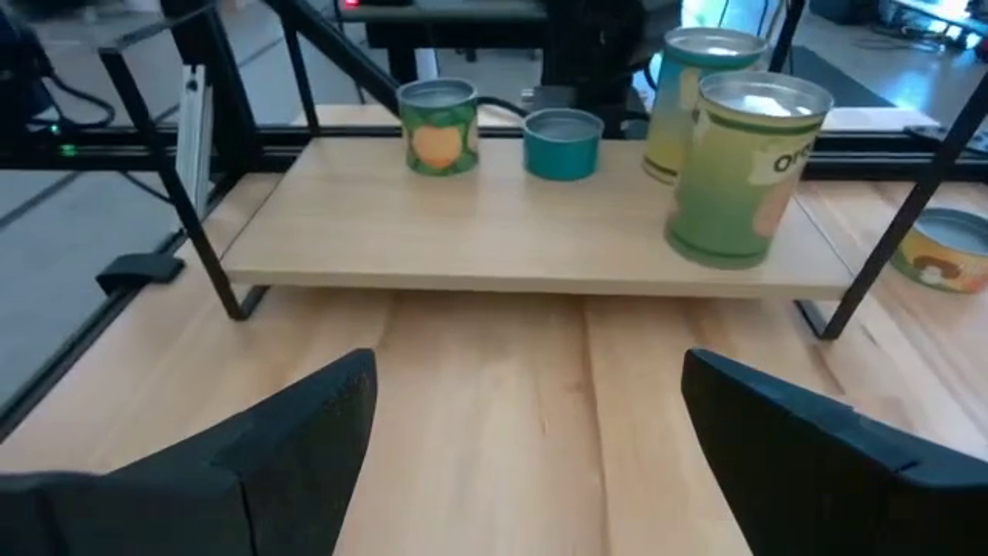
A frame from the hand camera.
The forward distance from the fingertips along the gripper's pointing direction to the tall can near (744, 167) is 18.0 cm.
